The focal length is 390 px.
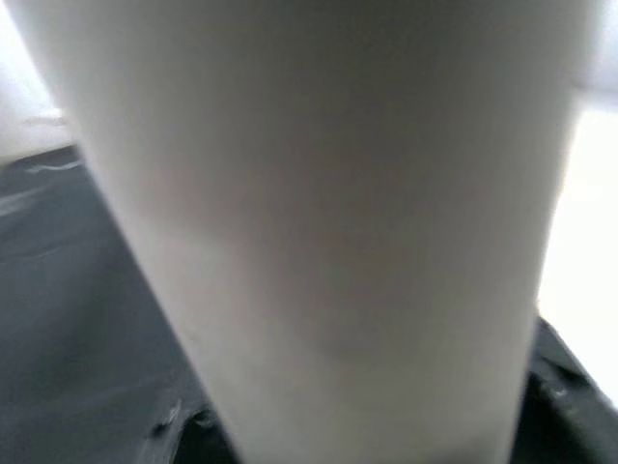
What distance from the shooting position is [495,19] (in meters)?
0.047

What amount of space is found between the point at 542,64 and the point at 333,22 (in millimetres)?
51

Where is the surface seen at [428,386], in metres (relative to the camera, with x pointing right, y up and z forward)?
(0.018, -0.024, 0.060)

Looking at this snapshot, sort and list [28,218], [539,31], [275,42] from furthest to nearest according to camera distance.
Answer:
[28,218] > [539,31] > [275,42]

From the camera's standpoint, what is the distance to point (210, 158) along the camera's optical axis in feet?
0.162

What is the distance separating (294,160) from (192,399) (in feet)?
0.147

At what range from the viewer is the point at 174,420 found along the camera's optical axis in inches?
2.45

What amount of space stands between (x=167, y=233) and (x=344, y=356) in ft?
0.105

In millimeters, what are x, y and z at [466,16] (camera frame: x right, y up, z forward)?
(18, 24, 44)

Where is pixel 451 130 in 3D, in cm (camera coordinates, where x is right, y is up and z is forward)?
(1.7, 1.2, 4.9)

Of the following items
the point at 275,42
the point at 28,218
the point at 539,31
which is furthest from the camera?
the point at 28,218

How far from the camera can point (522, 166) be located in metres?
0.069

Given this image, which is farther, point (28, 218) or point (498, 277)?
point (28, 218)

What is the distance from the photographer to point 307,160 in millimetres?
48

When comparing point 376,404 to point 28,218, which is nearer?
point 376,404

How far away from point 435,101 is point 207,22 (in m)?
0.028

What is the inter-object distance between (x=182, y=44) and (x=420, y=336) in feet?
0.161

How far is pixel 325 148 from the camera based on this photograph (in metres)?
0.047

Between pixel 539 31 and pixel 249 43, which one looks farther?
pixel 539 31

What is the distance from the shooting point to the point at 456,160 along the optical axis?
51mm

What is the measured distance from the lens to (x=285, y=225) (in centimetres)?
5.1

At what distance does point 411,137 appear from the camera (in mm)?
48
